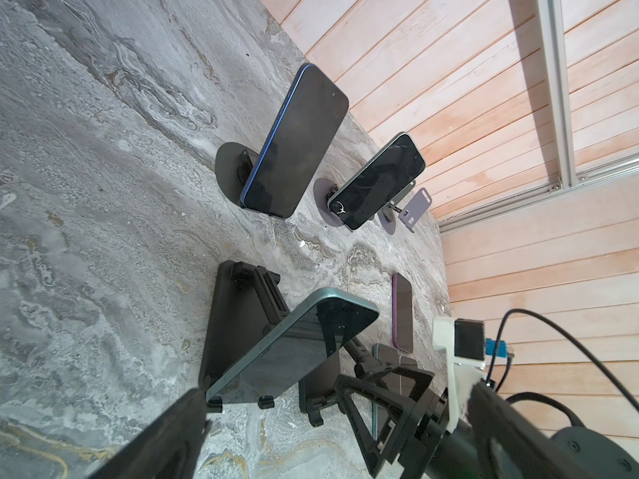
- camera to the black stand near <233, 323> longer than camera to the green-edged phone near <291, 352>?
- Yes
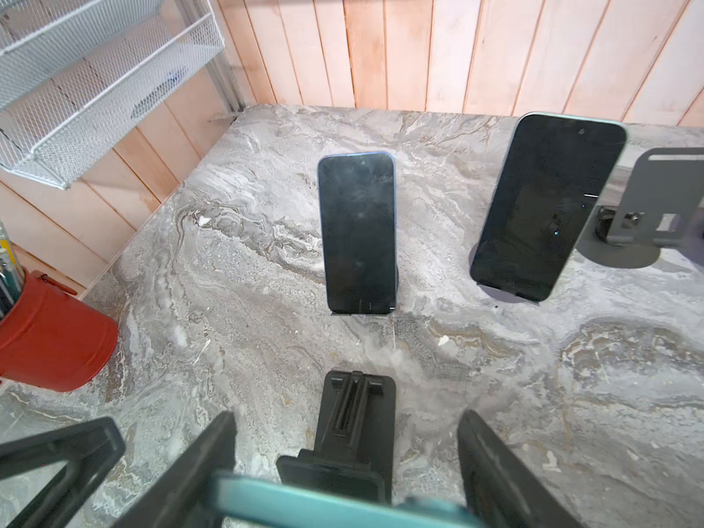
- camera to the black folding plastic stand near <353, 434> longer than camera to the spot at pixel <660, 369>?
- No
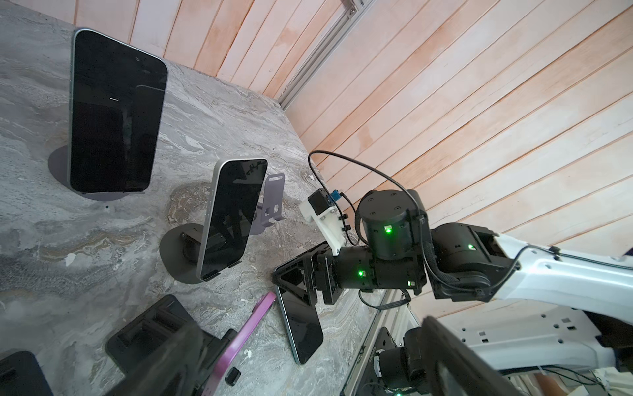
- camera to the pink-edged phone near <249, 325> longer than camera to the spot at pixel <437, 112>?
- No
